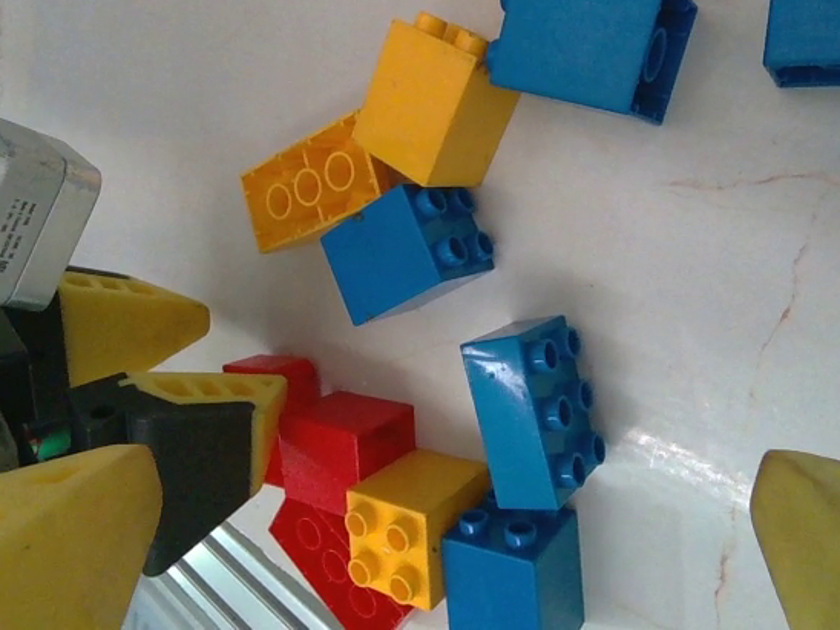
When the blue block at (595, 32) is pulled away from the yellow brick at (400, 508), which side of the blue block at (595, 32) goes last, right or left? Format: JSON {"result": "left"}
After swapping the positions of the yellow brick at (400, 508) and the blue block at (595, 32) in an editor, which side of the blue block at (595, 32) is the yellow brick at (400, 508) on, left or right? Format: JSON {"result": "right"}
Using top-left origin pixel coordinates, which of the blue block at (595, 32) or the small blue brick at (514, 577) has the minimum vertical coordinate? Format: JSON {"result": "the blue block"}
